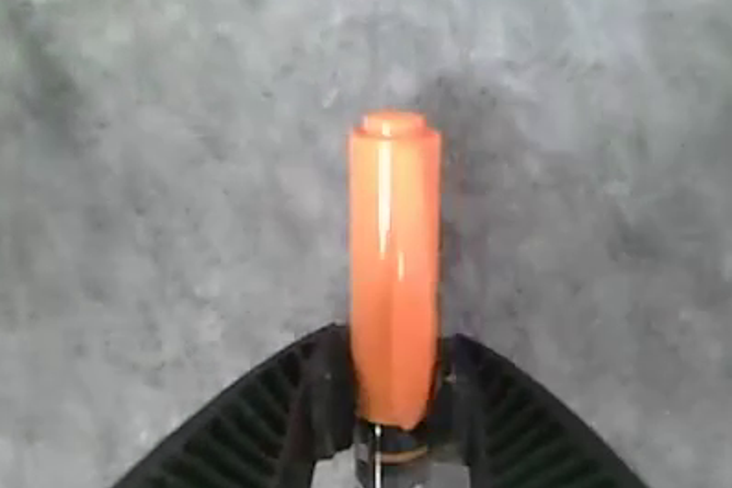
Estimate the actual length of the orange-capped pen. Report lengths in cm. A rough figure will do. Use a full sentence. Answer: End to end, the orange-capped pen spans about 4 cm.
